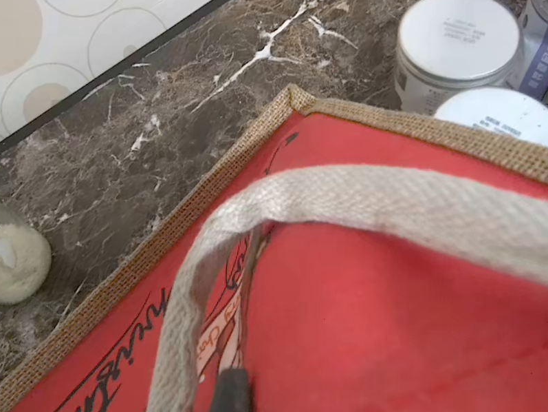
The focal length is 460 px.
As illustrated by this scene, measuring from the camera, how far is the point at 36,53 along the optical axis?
0.471m

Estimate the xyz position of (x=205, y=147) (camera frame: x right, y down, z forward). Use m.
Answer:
(-0.068, -0.055, 0.446)

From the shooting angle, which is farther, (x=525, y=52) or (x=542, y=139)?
(x=525, y=52)

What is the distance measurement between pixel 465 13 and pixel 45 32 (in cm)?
40.9

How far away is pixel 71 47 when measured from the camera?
19.36 inches

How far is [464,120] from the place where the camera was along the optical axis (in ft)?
1.009

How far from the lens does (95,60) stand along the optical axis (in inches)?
20.44

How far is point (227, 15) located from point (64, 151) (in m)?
0.231

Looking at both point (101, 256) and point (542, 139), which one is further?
point (101, 256)

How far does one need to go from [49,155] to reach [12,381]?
0.694 ft

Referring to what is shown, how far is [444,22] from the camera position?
0.343 meters

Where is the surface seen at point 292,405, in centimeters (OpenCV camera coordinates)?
(0.3, 3.1, 8.4)

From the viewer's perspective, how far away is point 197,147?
1.462ft

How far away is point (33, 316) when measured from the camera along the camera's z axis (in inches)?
15.65

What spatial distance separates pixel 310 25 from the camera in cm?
49.4

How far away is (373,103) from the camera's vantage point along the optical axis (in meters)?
0.440

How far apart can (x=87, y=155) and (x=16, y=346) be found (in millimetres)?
173

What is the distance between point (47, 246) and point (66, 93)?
199 millimetres

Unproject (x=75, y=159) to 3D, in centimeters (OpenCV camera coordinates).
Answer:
(-20.4, -4.6, 46.0)

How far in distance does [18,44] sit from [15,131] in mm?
101
